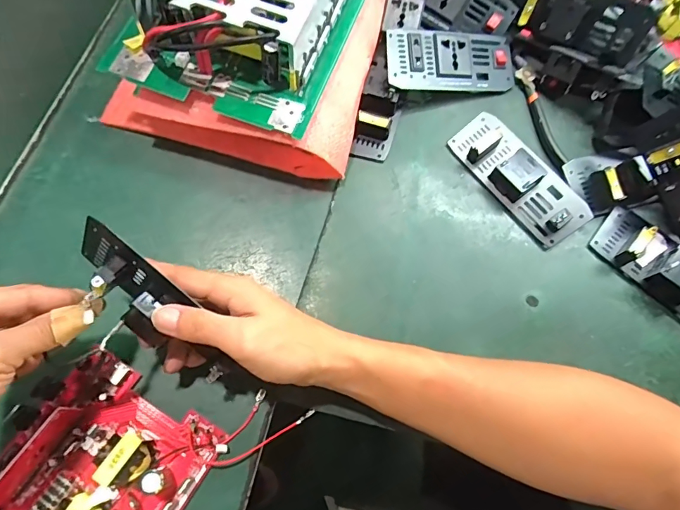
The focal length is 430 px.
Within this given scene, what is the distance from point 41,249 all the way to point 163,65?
0.611ft

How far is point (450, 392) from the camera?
28.2 centimetres

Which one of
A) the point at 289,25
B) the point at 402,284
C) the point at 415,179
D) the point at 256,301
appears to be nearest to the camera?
the point at 256,301

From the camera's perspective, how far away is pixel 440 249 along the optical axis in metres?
0.384

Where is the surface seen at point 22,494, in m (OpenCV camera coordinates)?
(-0.220, 0.166, 0.297)

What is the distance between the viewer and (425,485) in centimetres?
52.5

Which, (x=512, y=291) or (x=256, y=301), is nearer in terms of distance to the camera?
(x=256, y=301)

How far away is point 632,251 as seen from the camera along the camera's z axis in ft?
1.210

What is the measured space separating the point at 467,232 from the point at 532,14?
0.246m

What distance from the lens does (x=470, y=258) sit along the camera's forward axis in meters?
0.382

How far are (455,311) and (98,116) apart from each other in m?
0.379

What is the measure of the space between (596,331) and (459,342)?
0.120m

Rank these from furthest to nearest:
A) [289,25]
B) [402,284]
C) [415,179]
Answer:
[415,179], [402,284], [289,25]

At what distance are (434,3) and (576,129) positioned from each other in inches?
7.81

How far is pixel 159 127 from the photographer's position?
403 millimetres

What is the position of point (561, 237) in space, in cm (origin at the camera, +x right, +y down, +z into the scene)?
(20.1, -1.6, 38.8)

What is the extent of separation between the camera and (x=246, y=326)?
0.266 metres

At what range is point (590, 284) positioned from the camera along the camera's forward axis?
0.377m

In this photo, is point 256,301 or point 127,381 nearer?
point 256,301

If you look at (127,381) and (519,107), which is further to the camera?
(519,107)

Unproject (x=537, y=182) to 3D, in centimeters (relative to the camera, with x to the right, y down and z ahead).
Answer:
(18.1, -6.6, 39.3)

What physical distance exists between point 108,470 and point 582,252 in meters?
0.416

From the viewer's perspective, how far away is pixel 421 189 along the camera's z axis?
0.407 metres
